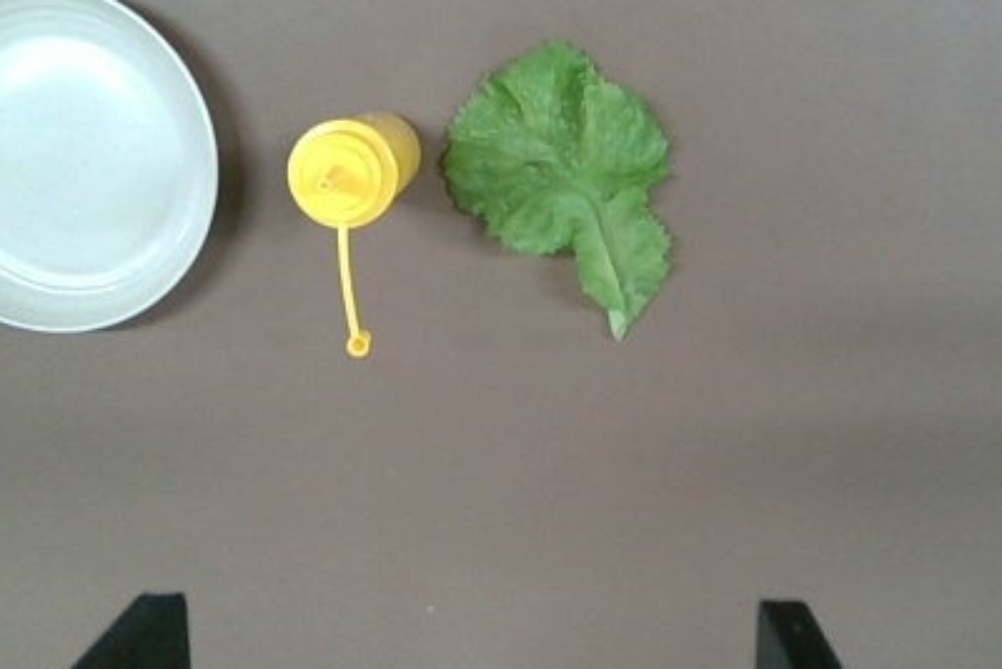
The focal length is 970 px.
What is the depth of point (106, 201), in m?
0.56
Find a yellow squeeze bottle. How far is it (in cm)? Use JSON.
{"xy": [351, 166], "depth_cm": 40.9}
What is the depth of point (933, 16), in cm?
54.1
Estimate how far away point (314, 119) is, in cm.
55.7
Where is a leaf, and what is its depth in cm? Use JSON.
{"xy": [557, 151], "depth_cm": 54.5}
